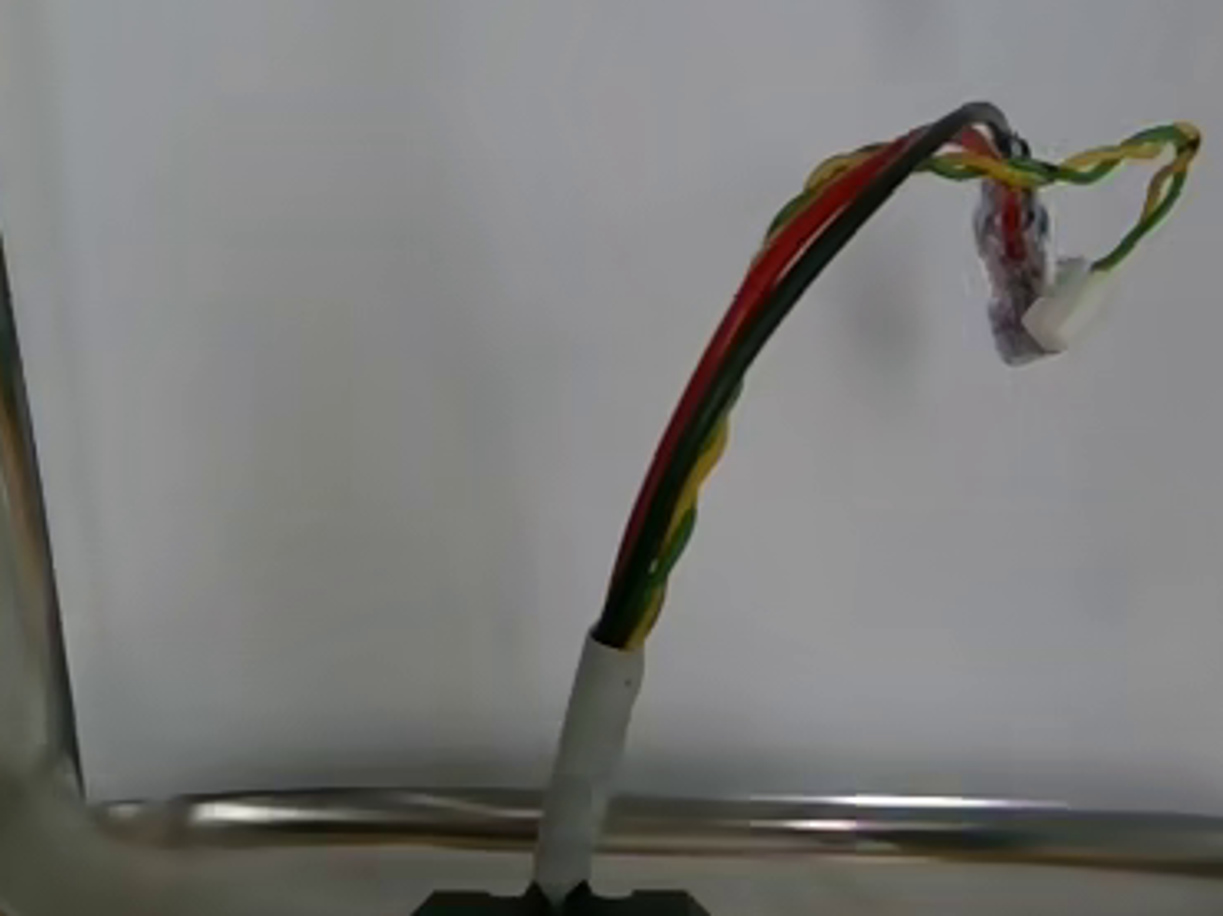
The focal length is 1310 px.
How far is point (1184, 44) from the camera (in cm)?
17.1
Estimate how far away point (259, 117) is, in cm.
18.2
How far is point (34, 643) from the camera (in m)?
0.210
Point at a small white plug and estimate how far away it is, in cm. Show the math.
Position in the image: (1072, 302)
Edge pixels: (1038, 346), (1092, 271)
Size in the image = sqrt((1092 - 1038)^2 + (346 - 271)^2) = 92 px
True size ≈ 1.3 cm
Distance = focal length * true size / size in the image = 1310 * 1.3 / 92 = 18.5 cm
